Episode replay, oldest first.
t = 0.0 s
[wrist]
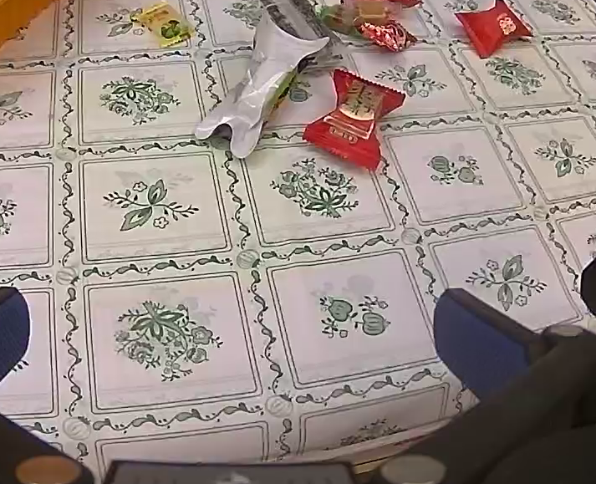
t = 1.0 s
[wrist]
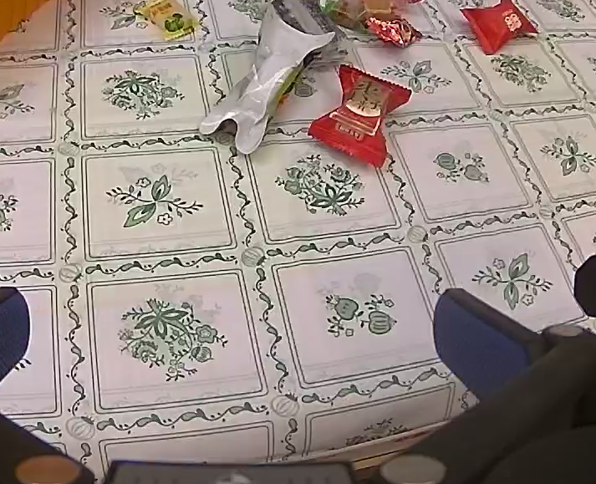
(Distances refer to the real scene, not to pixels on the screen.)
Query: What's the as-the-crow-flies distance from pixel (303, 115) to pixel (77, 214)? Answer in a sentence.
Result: The actual distance between pixel (303, 115) and pixel (77, 214) is close to 6.4 inches.
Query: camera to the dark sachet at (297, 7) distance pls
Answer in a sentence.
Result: The estimated depth of the dark sachet at (297, 7) from the camera is 17.4 inches.
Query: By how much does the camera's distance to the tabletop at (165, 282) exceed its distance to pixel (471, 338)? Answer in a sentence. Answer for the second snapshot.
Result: With pixel (471, 338) set to zero depth, the tabletop at (165, 282) sits at 8.1 inches.
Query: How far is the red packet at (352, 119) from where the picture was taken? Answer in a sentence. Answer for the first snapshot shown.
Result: The red packet at (352, 119) has a depth from the camera of 15.3 inches.
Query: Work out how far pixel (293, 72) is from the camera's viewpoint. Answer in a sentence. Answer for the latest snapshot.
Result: Pixel (293, 72) lies at roughly 15.6 inches from the camera.
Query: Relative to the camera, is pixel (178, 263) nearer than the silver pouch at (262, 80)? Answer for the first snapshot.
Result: Yes.
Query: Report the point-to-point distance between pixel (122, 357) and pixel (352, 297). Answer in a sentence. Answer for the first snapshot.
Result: The segment joining pixel (122, 357) and pixel (352, 297) has a length of 5.1 inches.
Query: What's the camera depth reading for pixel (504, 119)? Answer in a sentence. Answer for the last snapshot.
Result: From the look of it, pixel (504, 119) is 17.5 inches from the camera.
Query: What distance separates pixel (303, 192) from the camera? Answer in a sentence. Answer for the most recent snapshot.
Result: The depth at pixel (303, 192) is 14.9 inches.
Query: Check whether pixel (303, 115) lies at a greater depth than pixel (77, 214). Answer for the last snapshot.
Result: Yes.
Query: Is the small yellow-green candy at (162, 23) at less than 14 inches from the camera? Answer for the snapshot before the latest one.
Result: No.
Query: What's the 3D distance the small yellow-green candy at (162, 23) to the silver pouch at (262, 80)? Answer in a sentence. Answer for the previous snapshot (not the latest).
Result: The segment joining the small yellow-green candy at (162, 23) and the silver pouch at (262, 80) has a length of 4.2 inches.
